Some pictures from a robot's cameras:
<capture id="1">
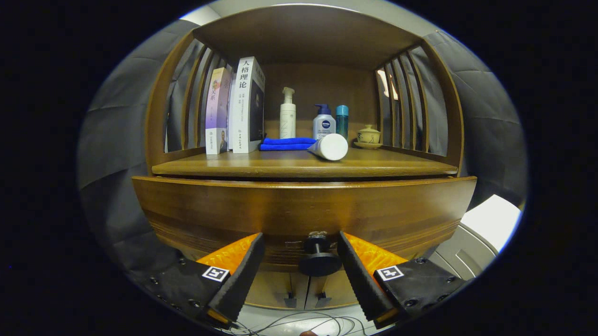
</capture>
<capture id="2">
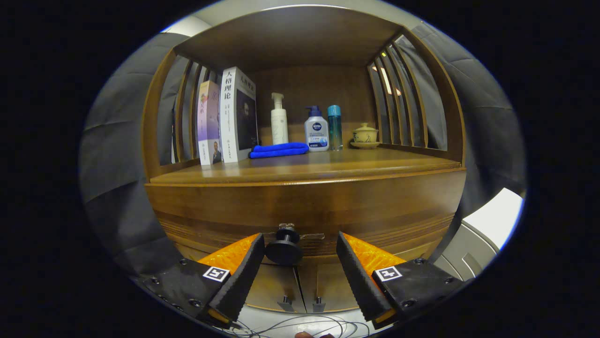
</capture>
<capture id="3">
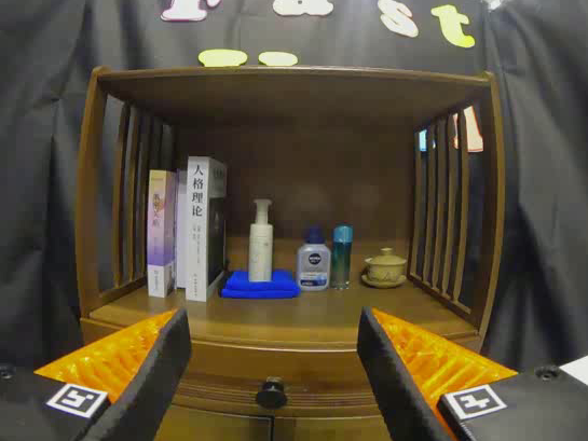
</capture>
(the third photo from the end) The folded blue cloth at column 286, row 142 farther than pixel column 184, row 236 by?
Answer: roughly 20.7cm
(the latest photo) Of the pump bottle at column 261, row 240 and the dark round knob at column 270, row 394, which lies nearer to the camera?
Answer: the dark round knob
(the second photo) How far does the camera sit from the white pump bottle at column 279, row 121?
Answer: roughly 37.6cm
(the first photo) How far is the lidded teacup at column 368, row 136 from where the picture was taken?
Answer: roughly 41.6cm
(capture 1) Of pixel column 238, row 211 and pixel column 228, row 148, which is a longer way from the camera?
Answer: pixel column 228, row 148
